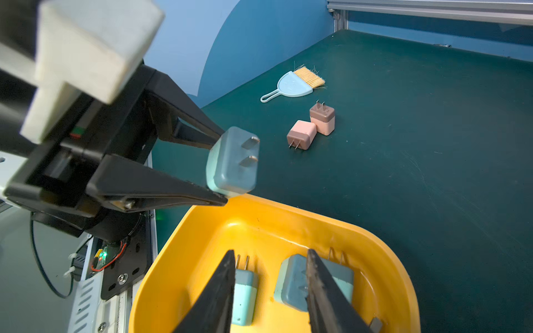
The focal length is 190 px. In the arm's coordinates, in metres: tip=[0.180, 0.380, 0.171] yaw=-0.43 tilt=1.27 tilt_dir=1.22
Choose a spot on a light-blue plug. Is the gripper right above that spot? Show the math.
Light-blue plug: at (245, 294)
Spot straight below the gripper: (296, 309)
Gap right in the picture ~ -0.056 m
Gap up in the picture ~ 0.016 m
Picture right, in the arm's axes = (cos(yaw), sin(yaw)) = (cos(-0.43), sin(-0.43)) = (0.909, -0.417)
Picture up, in the arm's axes = (-sin(yaw), cos(yaw)) = (0.417, 0.909)
Move = gap right * picture right + gap up * picture up = -0.056 * (0.909, -0.417) + 0.016 * (0.417, 0.909) = (-0.044, 0.038) m
Target = tip + move = (0.180, 0.380) + (-0.044, 0.038) = (0.136, 0.418) m
Distance to move = sqrt((-0.044)**2 + 0.038**2) = 0.058 m
Lined up (within 0.02 m)? 0.058 >= 0.02, so no
